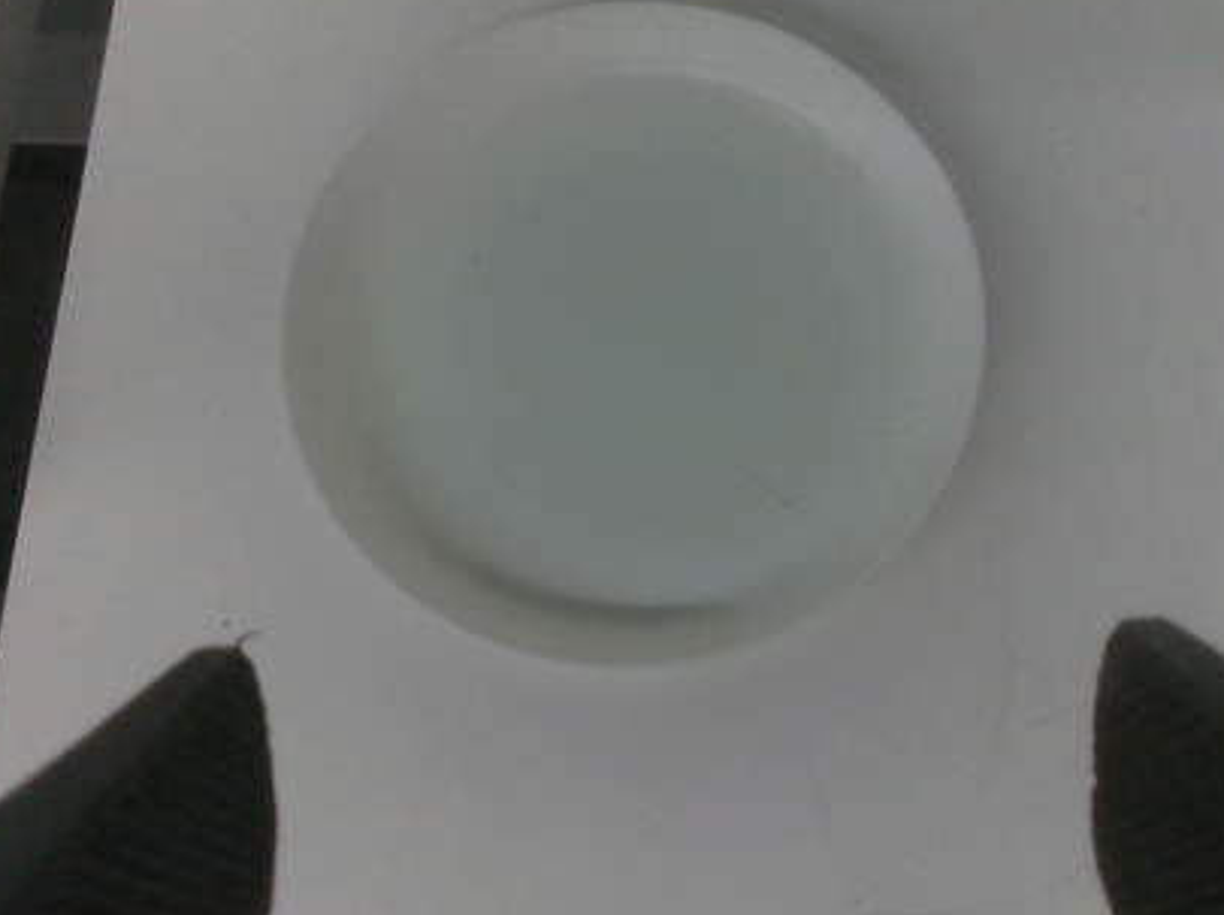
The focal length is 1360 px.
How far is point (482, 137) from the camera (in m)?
0.384
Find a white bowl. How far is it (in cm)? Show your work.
Location: (633, 339)
Edge pixels: (285, 332), (983, 332)
Size in pixels = 983 - 285 = 698 px
True size ≈ 18.4 cm
Depth = focal length × true size / size in pixels = 1360 × 18.4 / 698 = 35.9 cm
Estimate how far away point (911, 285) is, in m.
0.367
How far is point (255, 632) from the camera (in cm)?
35.3
